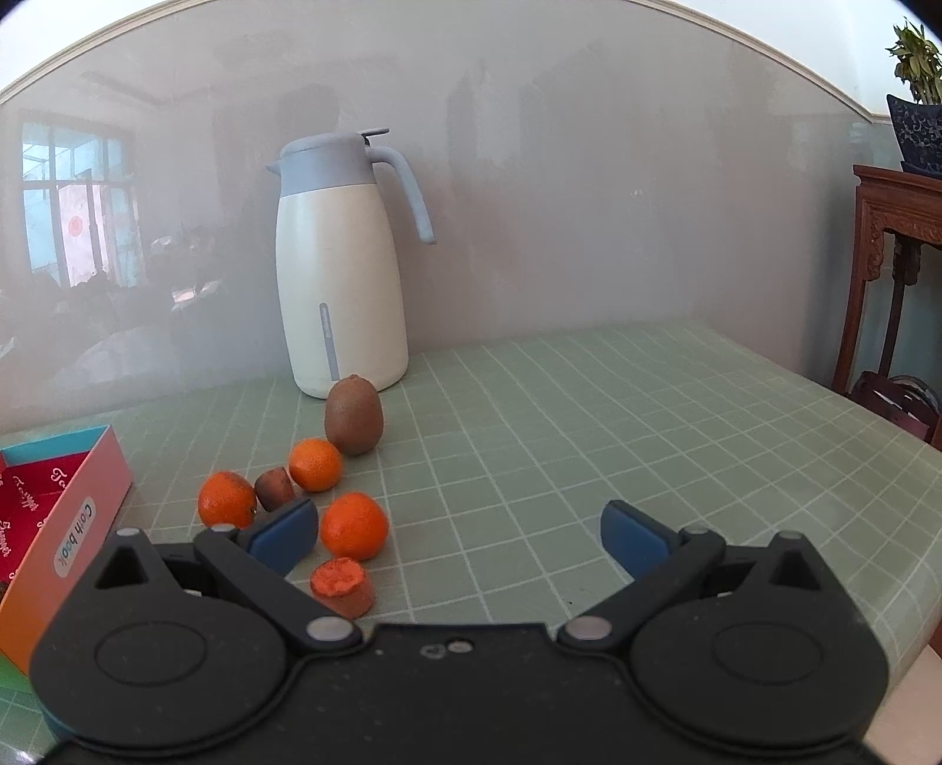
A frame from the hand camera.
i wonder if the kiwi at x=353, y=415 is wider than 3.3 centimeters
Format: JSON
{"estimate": true}

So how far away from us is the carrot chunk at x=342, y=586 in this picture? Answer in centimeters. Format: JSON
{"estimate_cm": 19.1}

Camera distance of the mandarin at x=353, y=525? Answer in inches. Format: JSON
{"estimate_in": 8.8}

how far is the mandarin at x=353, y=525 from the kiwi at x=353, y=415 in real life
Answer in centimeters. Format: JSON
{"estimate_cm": 10.9}

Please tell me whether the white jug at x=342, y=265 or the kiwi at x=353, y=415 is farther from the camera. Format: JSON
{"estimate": "white jug"}

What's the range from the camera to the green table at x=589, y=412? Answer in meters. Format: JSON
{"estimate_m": 0.377}

